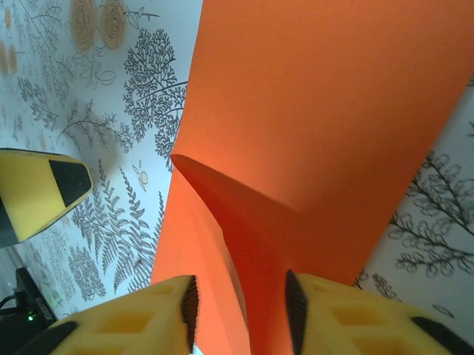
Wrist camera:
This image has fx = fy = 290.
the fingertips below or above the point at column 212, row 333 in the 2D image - above
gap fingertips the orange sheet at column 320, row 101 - 6.4 cm
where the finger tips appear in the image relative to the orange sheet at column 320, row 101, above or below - below
